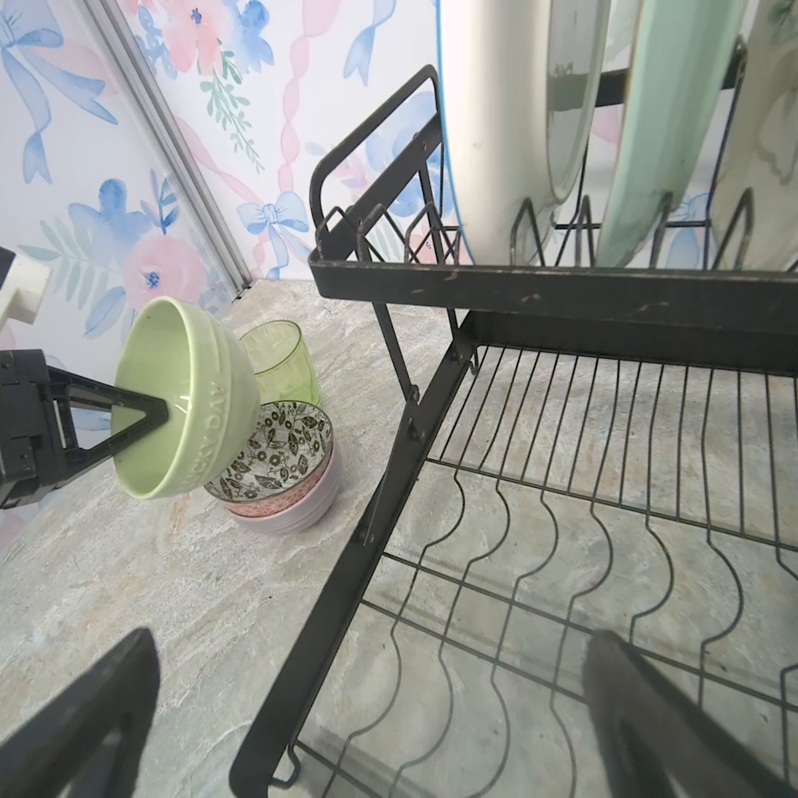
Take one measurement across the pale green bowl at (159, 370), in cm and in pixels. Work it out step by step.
Real size ≈ 10.1 cm
Opposite edges: (185, 492), (189, 305)
Size in the image = √((189 − 185)² + (492 − 305)²) = 187 px
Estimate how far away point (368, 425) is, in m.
0.481
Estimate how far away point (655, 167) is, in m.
0.136
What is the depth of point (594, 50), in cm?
18.2
